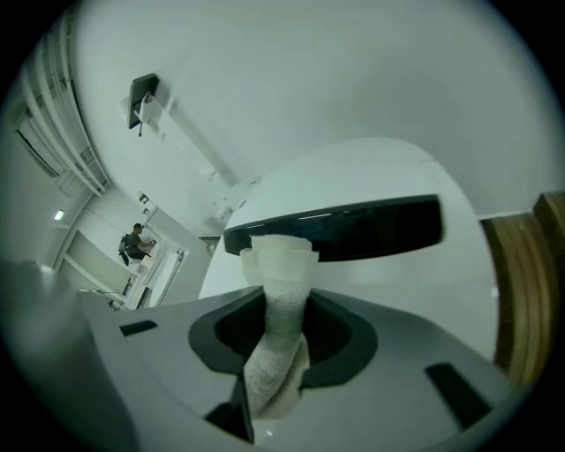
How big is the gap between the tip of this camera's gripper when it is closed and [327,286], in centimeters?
4.5

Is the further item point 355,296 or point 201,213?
point 201,213

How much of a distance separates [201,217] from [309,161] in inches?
46.23

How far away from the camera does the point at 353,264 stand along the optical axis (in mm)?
105

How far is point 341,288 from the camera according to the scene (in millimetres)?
102

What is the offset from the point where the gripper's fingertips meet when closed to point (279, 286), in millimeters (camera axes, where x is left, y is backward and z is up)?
(-4, 19, 10)

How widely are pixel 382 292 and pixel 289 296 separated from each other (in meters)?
0.072

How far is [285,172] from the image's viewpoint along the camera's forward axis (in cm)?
25.5

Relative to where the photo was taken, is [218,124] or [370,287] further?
[218,124]

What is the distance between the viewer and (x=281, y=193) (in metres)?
0.194

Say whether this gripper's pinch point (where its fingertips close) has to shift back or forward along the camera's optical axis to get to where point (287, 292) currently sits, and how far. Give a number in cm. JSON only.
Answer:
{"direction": "back", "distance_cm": 2.0}

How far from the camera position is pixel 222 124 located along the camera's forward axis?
1.141 ft

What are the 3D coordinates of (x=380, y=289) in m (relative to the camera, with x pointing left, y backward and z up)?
(-0.074, -0.084, -0.050)

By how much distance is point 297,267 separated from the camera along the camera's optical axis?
88mm

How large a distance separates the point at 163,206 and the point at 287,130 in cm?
179.4

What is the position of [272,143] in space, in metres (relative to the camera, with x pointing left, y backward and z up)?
(0.036, -0.363, 0.242)

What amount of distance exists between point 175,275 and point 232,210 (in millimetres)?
537

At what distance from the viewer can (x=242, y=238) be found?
19.4 centimetres

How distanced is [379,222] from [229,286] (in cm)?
20.7

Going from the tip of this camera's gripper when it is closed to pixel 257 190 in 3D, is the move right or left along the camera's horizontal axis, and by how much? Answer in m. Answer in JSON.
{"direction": "left", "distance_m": 0.050}

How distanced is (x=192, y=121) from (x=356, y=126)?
0.528m

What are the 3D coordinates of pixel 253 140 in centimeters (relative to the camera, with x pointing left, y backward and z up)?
(9.5, -37.2, 26.1)

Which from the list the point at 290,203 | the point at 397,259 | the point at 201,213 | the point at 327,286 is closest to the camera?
the point at 397,259

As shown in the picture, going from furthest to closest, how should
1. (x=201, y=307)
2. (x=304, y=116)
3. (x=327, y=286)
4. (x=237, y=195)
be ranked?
(x=237, y=195)
(x=304, y=116)
(x=327, y=286)
(x=201, y=307)

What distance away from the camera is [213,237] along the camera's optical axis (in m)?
1.461

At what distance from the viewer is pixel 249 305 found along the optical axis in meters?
0.076

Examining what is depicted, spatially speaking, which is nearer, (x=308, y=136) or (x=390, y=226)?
(x=390, y=226)
